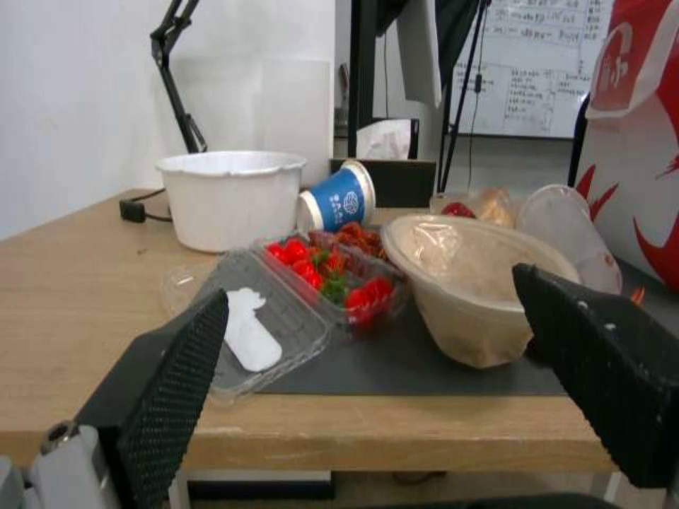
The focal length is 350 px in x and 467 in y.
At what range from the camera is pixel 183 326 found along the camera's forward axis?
92 millimetres

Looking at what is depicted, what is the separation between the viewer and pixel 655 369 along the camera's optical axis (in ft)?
0.23

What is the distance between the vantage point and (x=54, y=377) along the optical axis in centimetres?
25.4

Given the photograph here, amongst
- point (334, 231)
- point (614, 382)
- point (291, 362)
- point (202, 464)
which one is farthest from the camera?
point (334, 231)

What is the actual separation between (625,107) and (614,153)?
49mm

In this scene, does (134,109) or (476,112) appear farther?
(476,112)

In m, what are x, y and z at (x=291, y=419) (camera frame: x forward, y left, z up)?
(0.227, 0.032, -0.079)

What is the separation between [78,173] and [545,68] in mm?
2853

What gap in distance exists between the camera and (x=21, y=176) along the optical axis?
80.6 centimetres

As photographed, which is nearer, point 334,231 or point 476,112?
point 334,231

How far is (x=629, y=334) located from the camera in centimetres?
7.9

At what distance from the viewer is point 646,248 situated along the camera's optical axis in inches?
17.62

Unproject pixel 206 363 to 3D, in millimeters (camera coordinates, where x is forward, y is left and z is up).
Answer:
(103, 40, -23)

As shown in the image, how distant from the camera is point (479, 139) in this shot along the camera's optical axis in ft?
9.33

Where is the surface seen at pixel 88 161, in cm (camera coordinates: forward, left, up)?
(80.5, 59.6, 17.6)

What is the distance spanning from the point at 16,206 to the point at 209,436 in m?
0.94

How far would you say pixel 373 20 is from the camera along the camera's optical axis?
3.102ft

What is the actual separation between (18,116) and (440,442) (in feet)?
3.38

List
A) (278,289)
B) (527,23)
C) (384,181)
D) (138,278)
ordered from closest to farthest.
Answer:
(278,289), (138,278), (384,181), (527,23)

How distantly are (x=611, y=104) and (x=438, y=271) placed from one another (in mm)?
365

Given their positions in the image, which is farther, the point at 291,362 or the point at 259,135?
the point at 259,135

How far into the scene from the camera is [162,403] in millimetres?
80

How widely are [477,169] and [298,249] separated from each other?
2.82 meters
